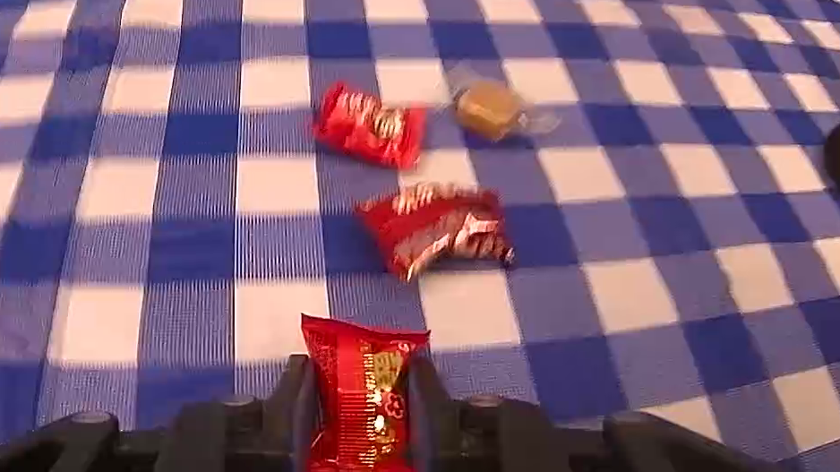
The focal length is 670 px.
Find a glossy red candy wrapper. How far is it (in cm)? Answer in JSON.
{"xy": [429, 221], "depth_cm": 20.7}
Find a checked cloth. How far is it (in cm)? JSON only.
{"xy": [41, 185], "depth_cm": 22.0}
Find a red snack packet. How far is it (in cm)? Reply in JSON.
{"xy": [360, 444], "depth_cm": 14.1}
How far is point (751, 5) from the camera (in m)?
0.350
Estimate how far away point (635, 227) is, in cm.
22.7
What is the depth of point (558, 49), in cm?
29.4
